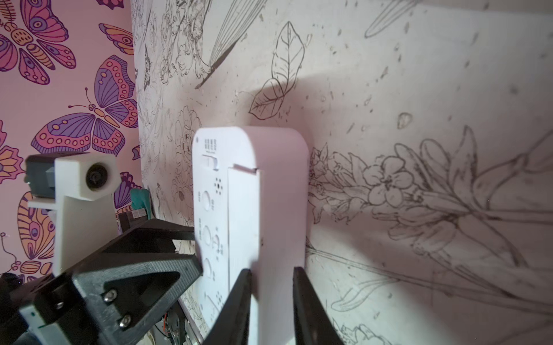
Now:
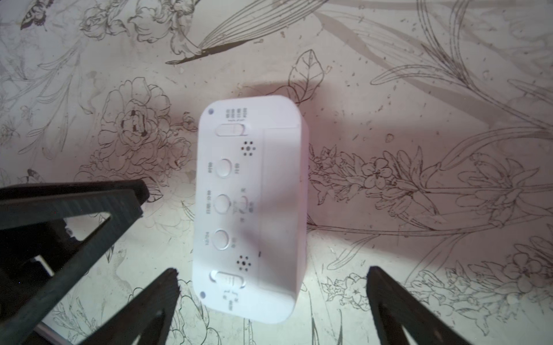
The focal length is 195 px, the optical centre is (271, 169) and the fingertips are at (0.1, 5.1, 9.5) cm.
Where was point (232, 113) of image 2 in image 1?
[208, 143]
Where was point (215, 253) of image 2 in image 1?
[206, 279]
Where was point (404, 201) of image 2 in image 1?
[441, 232]
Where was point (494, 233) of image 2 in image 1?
out of view
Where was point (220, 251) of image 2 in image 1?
[207, 278]
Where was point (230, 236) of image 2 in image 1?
[211, 268]
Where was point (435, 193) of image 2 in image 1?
[514, 221]
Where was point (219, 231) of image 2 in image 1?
[206, 259]
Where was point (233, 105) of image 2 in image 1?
[208, 135]
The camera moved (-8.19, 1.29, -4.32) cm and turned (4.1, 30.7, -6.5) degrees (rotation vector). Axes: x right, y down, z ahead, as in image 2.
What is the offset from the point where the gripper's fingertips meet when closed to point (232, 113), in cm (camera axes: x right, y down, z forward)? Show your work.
In image 1: (208, 143)
Lens distortion: small
With the camera's turn undone = (208, 143) rotated by (-4.1, -30.7, 6.5) degrees = (57, 132)
Shift in x = 57 - 232 = -175 px
Pixels from centre = 57 - 271 = -214 px
Depth = (focal length * move right - pixels from centre * move ahead) / shift = (195 * (-8.19) - (-214) * (-4.32)) / (-175) = (-1597.05 - 924.48) / (-175) = -2521.53 / (-175) = 14.4 cm
Right of the camera ~ -2.9 cm
Down from the camera ~ -3.9 cm
From the fingertips = (right, down, depth) - fingertips = (-2.9, -3.9, 14.4) - (0.1, 5.1, 9.5) = (-3.0, -9.0, 4.9) cm
Is that point where the fingertips would close? no
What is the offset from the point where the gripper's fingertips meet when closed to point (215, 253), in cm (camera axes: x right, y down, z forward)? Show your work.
In image 1: (206, 279)
Lens distortion: small
With the camera's turn undone = (206, 279) rotated by (-4.1, -30.7, 6.5) degrees = (10, 340)
Shift in x = 10 - 215 = -205 px
Pixels from centre = 10 - 271 = -261 px
Depth = (focal length * move right - pixels from centre * move ahead) / shift = (195 * (-8.19) - (-261) * (-4.32)) / (-205) = (-1597.05 - 1127.52) / (-205) = -2724.57 / (-205) = 13.3 cm
Right of the camera ~ -3.8 cm
Down from the camera ~ 5.4 cm
From the fingertips = (right, down, depth) - fingertips = (-3.8, 5.4, 13.3) - (0.1, 5.1, 9.5) = (-3.9, 0.3, 3.8) cm
Is that point where the fingertips would close? no
